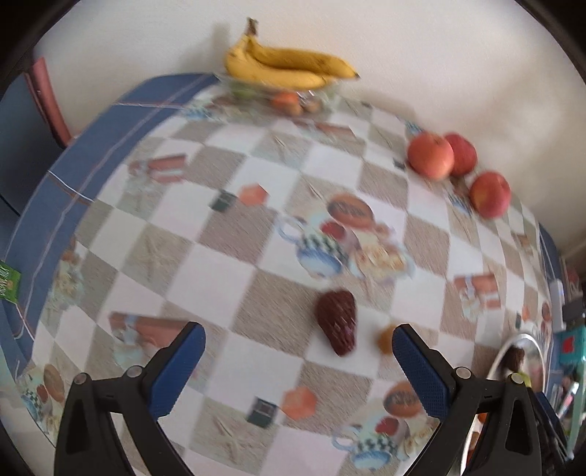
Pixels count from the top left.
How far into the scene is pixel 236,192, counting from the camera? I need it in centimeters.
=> 22.8 cm.
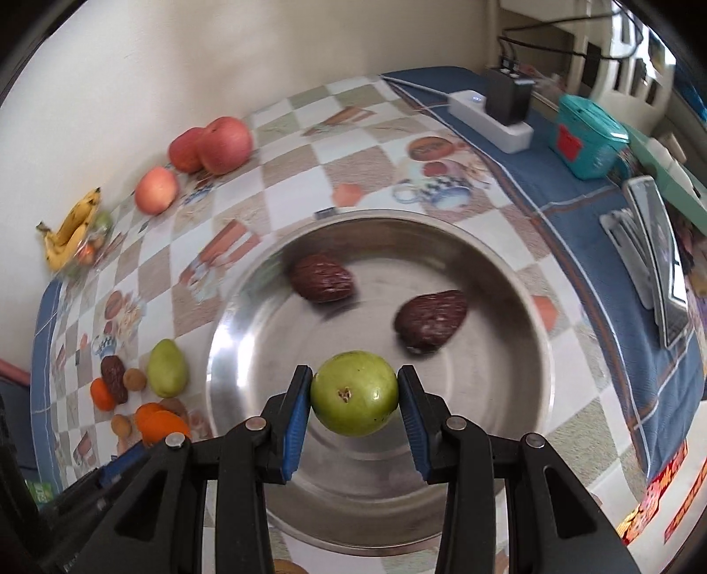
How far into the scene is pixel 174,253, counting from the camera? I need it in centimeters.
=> 26.7 cm.
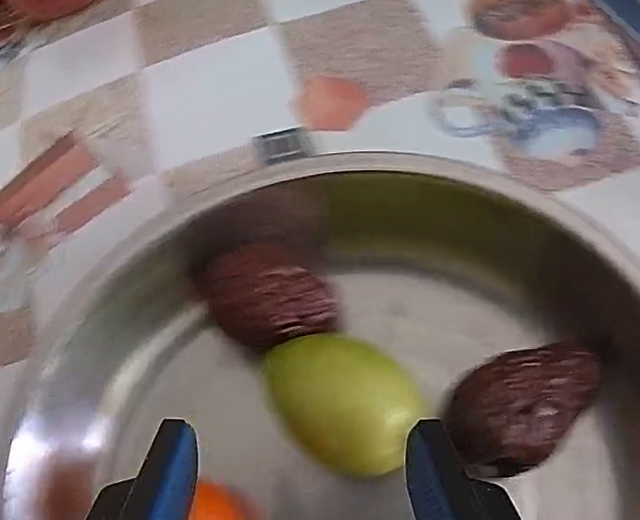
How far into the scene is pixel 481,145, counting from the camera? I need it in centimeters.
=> 22.4 cm.
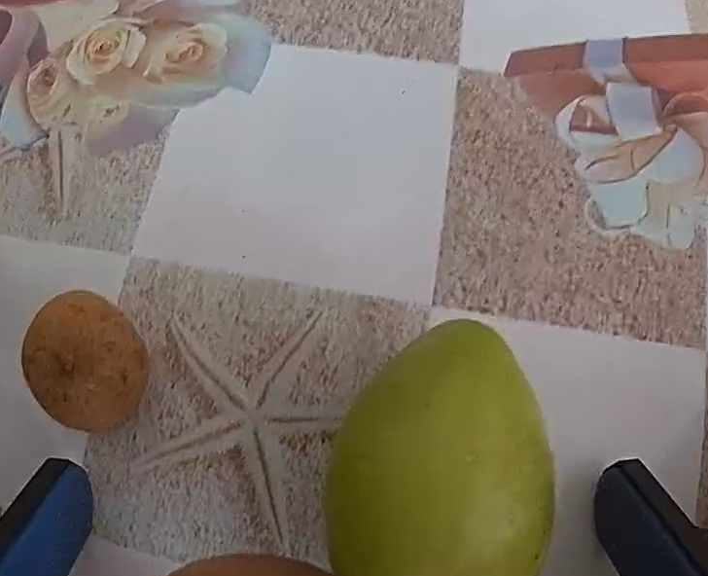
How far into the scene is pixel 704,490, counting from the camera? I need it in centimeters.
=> 11.2 cm.
